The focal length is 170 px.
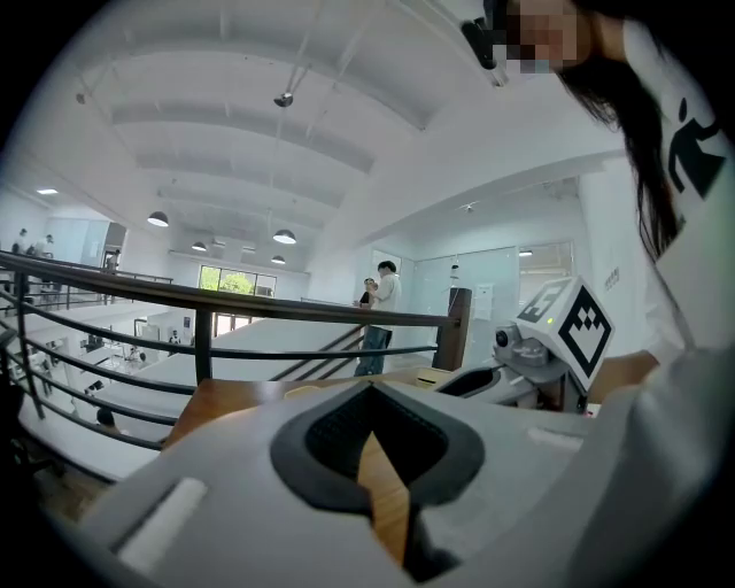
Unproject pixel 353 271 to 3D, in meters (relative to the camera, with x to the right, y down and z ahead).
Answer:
(-0.305, -0.426, 3.182)

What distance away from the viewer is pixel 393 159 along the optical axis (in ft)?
7.477

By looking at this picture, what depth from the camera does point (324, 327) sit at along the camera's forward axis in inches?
87.64

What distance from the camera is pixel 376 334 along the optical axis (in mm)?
2060

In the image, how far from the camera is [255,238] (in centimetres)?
479.2

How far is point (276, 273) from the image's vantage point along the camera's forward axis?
534.6 centimetres

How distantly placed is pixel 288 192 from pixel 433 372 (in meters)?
4.251

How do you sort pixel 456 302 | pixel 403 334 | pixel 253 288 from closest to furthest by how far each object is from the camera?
pixel 456 302
pixel 403 334
pixel 253 288

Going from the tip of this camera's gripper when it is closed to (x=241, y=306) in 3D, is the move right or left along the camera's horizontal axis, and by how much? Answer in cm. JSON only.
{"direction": "left", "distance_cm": 46.2}

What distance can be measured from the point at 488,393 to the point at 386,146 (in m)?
3.329

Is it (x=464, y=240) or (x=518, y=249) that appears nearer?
(x=518, y=249)

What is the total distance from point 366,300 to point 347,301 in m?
0.782

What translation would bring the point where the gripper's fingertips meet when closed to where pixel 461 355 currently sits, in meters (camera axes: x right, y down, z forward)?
(0.770, 0.466, 1.223)

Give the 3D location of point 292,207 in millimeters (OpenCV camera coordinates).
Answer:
(-1897, -2146, 3790)

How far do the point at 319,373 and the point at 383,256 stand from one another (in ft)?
9.120

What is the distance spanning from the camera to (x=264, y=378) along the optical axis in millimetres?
1771

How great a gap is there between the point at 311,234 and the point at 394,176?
3.508m

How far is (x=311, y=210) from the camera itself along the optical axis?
3964 mm

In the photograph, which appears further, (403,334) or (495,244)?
(403,334)

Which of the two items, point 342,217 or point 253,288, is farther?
point 253,288

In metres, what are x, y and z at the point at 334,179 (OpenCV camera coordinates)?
(-0.700, -2.312, 3.080)

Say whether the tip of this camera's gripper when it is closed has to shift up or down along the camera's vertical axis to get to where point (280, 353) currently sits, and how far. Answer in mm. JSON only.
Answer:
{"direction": "down", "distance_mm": 196}

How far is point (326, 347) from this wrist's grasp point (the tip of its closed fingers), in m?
2.250

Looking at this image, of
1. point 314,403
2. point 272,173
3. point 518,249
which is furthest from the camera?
point 272,173

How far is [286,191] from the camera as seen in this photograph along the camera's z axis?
327.2 cm

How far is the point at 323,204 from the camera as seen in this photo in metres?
3.736

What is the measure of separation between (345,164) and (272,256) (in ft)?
12.795
